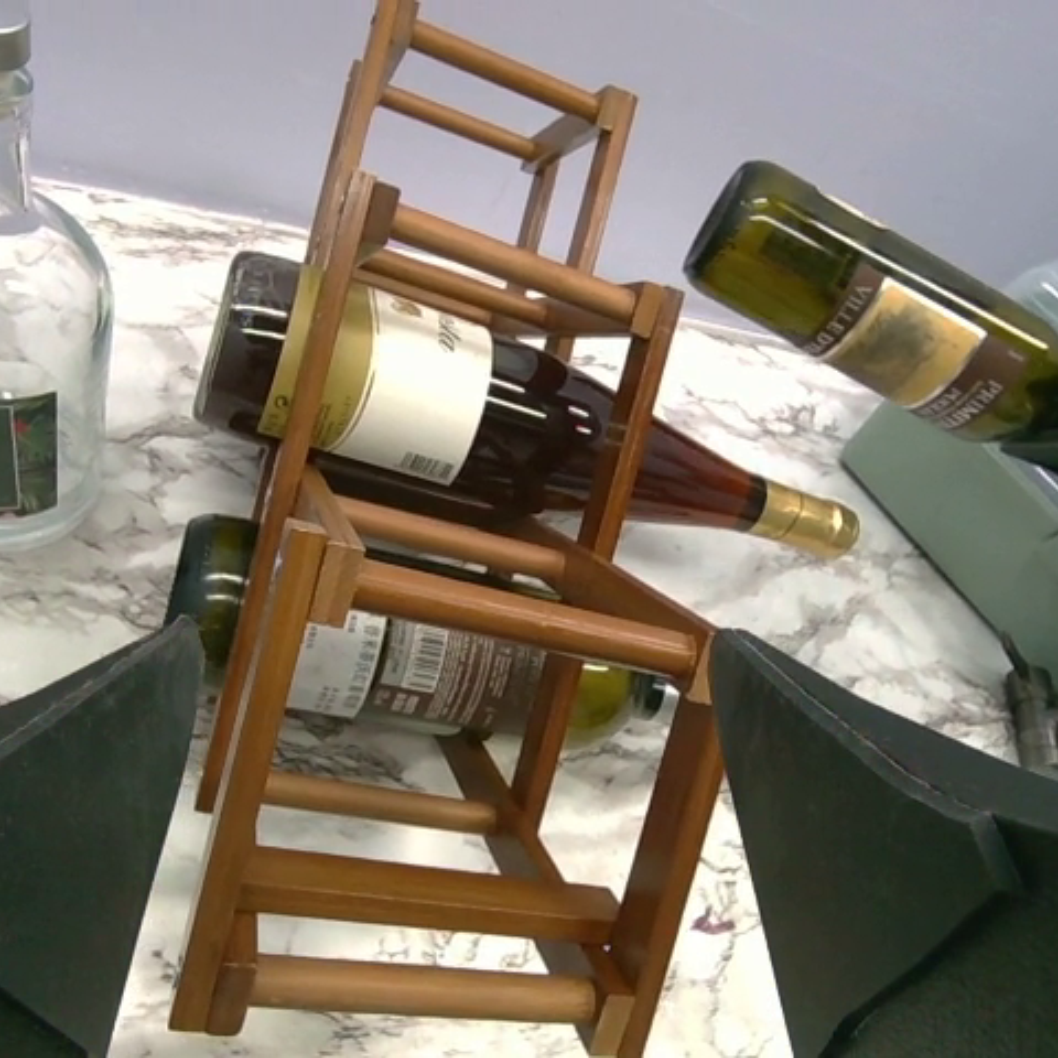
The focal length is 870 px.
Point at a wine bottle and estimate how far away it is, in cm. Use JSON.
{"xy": [444, 408], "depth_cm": 33.8}
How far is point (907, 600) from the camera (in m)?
0.678
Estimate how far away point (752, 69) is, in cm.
62.1
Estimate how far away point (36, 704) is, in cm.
10.7
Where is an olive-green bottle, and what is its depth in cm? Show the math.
Location: (889, 314)
Endpoints: (710, 211), (1052, 407)
Apparent span = √((1052 − 710)² + (407 − 211)²) = 394 px
Physical span ≈ 21.3 cm
Distance = focal length × physical span ÷ apparent span = 870 × 21.3 ÷ 394 = 47.0 cm
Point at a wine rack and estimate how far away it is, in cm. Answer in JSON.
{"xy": [605, 946], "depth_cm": 25.6}
